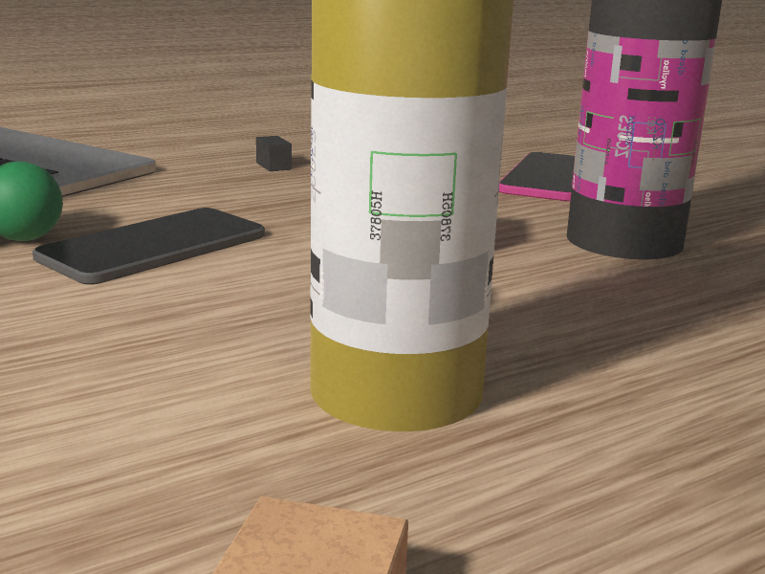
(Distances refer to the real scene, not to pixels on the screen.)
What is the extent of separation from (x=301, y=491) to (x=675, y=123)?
401 mm

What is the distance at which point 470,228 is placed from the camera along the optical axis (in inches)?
16.14

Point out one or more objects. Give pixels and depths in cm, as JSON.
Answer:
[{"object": "phone", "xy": [540, 177], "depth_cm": 86.2}]

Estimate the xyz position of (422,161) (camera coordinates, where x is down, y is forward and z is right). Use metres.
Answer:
(-0.052, 0.388, 0.017)

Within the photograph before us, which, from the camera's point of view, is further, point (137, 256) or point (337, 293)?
point (137, 256)

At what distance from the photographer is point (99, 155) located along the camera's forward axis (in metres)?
0.873

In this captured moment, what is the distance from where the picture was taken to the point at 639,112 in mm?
640

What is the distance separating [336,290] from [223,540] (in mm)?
123

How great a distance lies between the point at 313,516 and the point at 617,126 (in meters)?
0.423

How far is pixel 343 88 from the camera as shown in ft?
1.272

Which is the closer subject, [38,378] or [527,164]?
[38,378]

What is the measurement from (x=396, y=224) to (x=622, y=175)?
0.312 m

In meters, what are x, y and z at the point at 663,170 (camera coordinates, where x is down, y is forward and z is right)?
(-0.082, 0.654, 0.197)

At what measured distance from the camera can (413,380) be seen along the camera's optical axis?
0.425 m

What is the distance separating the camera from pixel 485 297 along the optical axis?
1.431 ft

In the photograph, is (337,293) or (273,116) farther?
(273,116)

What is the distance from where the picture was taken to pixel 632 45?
628mm

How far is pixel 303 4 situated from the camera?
9.111 ft
